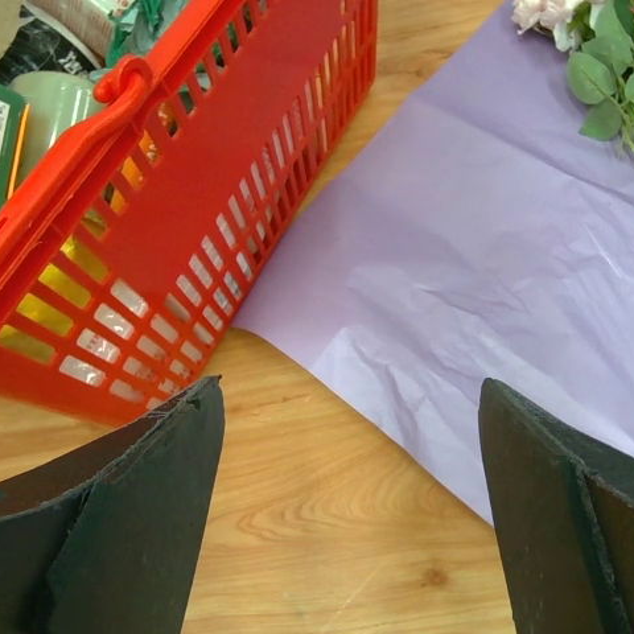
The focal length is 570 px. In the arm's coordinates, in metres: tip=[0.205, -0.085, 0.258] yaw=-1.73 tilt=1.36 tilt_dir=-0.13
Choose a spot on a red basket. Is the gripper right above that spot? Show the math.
Red basket: pixel (74, 320)
Where the gripper would land: (407, 522)
Error right in the image ≈ -0.142 m
Error up in the image ≈ 0.068 m
Image right, in the arm's axes = (cos(yaw), sin(yaw)) = (cos(-1.73), sin(-1.73)) = (-0.159, -0.987)
Image up, in the arm's axes = (-sin(yaw), cos(yaw)) = (0.987, -0.159)
Move = error right × image right + error up × image up = -0.142 × (-0.159, -0.987) + 0.068 × (0.987, -0.159) = (0.090, 0.129) m
New position = tip + move = (0.205, -0.085) + (0.090, 0.129) = (0.295, 0.044) m
Length of the move = √(0.090² + 0.129²) = 0.157 m
Lined up (within 0.02 m)? 0.157 ≥ 0.02, so no
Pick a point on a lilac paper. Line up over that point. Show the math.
Lilac paper: pixel (474, 263)
Where the gripper would land: (407, 522)
Error right in the image ≈ 0.060 m
Error up in the image ≈ 0.189 m
Image right, in the arm's axes = (cos(yaw), sin(yaw)) = (cos(-1.73), sin(-1.73)) = (-0.159, -0.987)
Image up, in the arm's axes = (-sin(yaw), cos(yaw)) = (0.987, -0.159)
Move = error right × image right + error up × image up = 0.060 × (-0.159, -0.987) + 0.189 × (0.987, -0.159) = (0.177, -0.089) m
New position = tip + move = (0.205, -0.085) + (0.177, -0.089) = (0.382, -0.174) m
Length of the move = √(0.177² + (-0.089)²) = 0.198 m
Lined up before moving (within 0.02 m)? 0.198 ≥ 0.02, so no
